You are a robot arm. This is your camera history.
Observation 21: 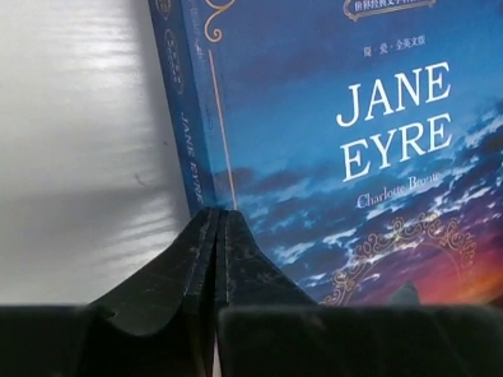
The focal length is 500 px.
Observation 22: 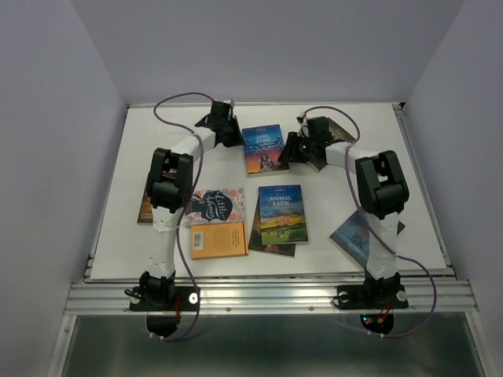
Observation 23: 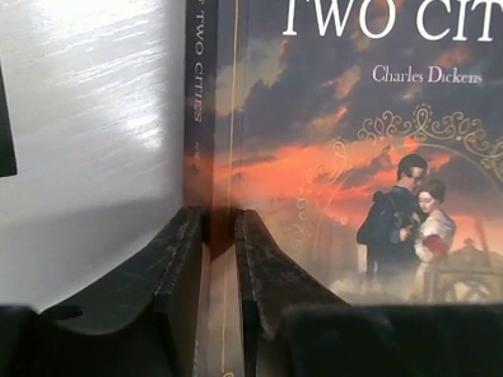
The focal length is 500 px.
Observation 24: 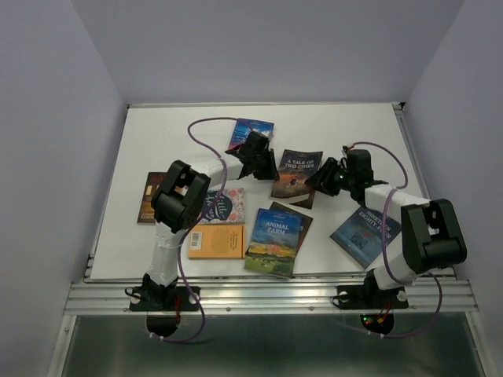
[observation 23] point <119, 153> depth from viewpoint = 14 centimetres
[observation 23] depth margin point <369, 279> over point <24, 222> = 3 centimetres
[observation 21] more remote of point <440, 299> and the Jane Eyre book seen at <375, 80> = point <440, 299>
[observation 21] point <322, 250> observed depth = 17 centimetres
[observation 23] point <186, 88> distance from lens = 14 centimetres
